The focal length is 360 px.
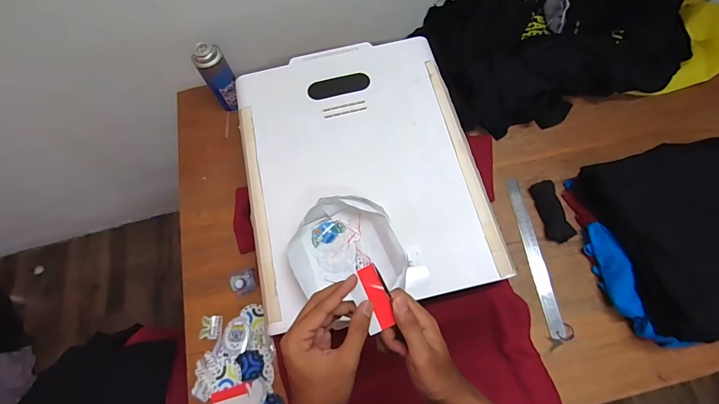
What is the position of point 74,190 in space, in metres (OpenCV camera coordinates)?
(-1.227, -0.053, 1.540)

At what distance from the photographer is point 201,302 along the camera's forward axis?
715 millimetres

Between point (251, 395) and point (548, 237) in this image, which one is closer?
point (251, 395)

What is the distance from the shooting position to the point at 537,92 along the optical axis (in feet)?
2.524

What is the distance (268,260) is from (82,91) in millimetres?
1265

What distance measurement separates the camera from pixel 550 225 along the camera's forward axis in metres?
0.741

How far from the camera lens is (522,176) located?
2.580ft

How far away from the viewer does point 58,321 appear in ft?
4.893

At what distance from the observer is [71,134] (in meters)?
1.408

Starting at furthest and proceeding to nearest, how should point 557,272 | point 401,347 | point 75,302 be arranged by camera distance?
point 75,302 → point 557,272 → point 401,347

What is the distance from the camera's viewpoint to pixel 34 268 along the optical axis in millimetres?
1575

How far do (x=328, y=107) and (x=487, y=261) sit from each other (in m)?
0.397

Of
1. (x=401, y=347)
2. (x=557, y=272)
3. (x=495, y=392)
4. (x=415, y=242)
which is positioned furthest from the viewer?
(x=557, y=272)

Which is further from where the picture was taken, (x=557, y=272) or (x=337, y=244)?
(x=557, y=272)

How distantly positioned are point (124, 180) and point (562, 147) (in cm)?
170.0

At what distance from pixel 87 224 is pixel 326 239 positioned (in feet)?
5.135

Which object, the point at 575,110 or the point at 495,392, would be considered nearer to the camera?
the point at 495,392

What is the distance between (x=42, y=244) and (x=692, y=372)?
221.7 cm

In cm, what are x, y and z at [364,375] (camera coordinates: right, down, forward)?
(0.9, 32.4, 68.0)

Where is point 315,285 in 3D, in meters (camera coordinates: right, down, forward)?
(-0.069, 0.130, 0.568)

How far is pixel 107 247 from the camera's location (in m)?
1.612

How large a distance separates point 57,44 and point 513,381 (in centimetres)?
158.5

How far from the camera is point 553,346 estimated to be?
0.674 metres
